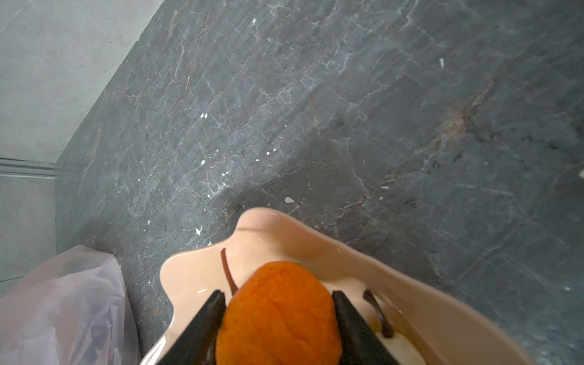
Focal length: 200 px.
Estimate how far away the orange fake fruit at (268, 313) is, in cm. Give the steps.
Real size ≈ 4.2 cm
Endpoints: (225, 313), (335, 313)
Apparent size = 335 - 225 = 110 px
Distance = focal length · real size / apparent size = 200 · 4.2 / 110 = 7.6 cm
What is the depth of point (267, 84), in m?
0.20
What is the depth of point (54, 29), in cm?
33.2
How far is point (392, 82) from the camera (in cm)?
14.1
